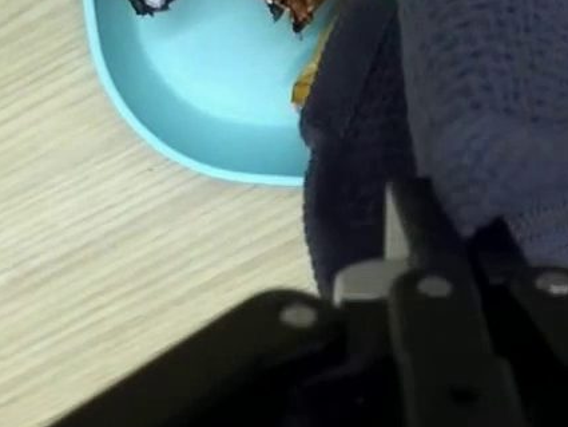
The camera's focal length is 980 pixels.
### What is the depth value of the blue tray located at column 189, row 90?
14.8 inches

